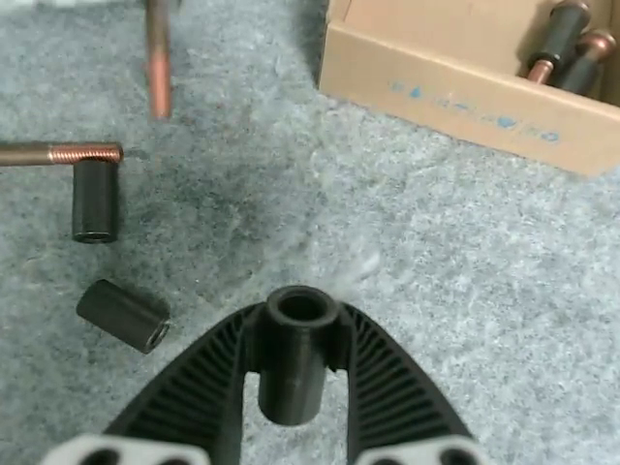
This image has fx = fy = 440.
[request] Width of the spare sleeve at (123, 314) please. Answer in cm. Answer in JSON.
[reply] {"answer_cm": 1.8}
[request] How far from the camera would you say the black sleeve at (294, 372) is, in cm? Answer in JSON.
[reply] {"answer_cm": 11.6}
[request] What would the spare sleeve at (123, 314) measure tip to tip, in cm? Answer in JSON.
[reply] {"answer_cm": 3.7}
[request] Straight-line distance, the loose sleeve at (96, 201) to the spare sleeve at (123, 314), in cm? Answer in JSON.
[reply] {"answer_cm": 5.1}
